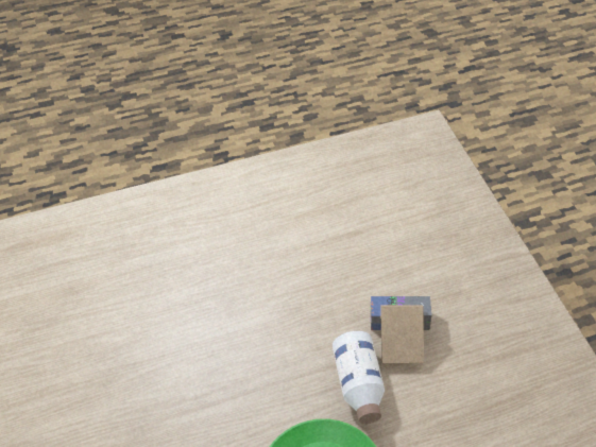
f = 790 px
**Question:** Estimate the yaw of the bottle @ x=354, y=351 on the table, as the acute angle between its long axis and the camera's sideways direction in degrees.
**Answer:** 81 degrees

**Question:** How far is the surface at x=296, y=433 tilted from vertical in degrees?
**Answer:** 60 degrees

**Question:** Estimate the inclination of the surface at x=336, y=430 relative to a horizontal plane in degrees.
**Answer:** 30 degrees

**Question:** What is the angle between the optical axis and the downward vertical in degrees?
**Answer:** 39 degrees

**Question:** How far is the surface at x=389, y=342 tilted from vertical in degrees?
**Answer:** 53 degrees

